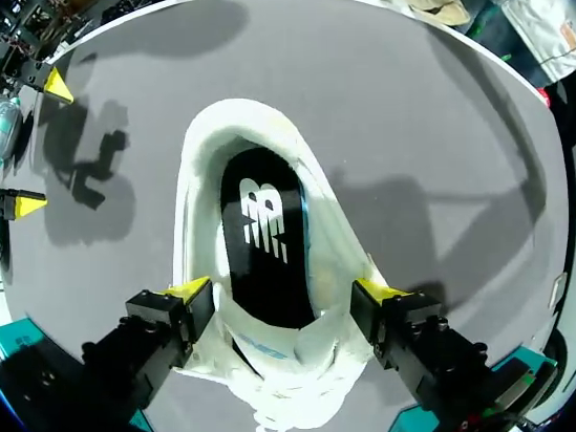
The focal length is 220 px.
**Depth to the spot at x=360, y=95, please. Report lengths in inches.**
7.9

**Would you say the spot at x=135, y=125 lies more than 3 inches from where the camera is?**
yes

**What distance separates the spot at x=151, y=168 from the camera? Report lengths in inches.**
7.6

**Distance from camera to the spot at x=170, y=230: does it exceed 5 inches?**
yes

